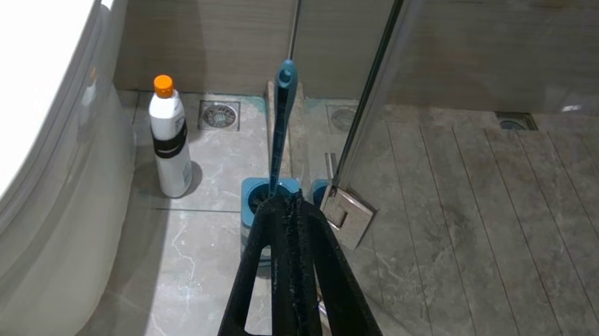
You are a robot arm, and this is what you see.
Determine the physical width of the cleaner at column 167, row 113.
5.6 centimetres
